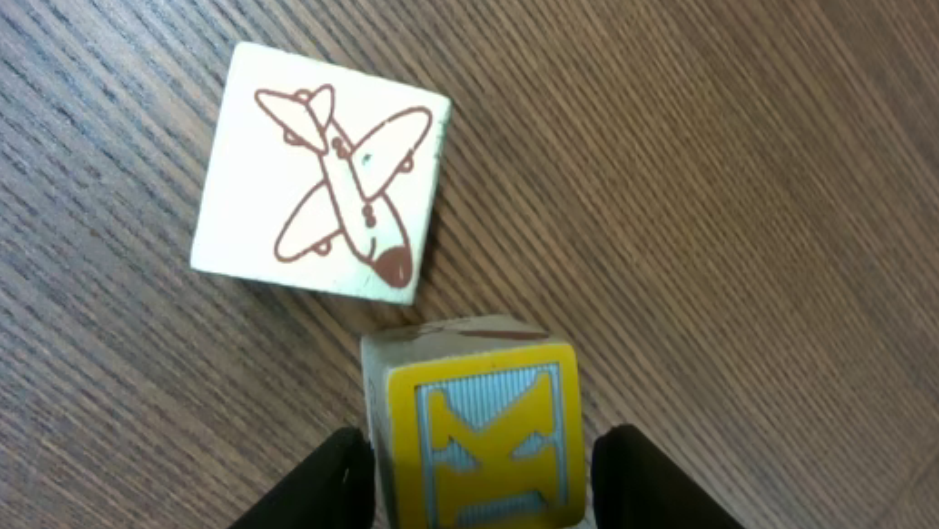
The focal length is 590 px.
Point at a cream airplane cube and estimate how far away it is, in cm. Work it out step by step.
Location: (327, 148)
Edge pixels: (210, 153), (433, 197)
Size in the image = √((433 - 210)² + (197 - 153)²) = 227 px
Physical size ≈ 2.9 cm
Distance = focal length · physical size / size in the image = 590 · 2.9 / 227 = 7.5 cm
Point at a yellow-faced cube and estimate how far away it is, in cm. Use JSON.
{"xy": [473, 379], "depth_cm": 8.4}
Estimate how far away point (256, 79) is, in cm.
7.6
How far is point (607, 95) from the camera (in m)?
0.126
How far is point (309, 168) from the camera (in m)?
0.078
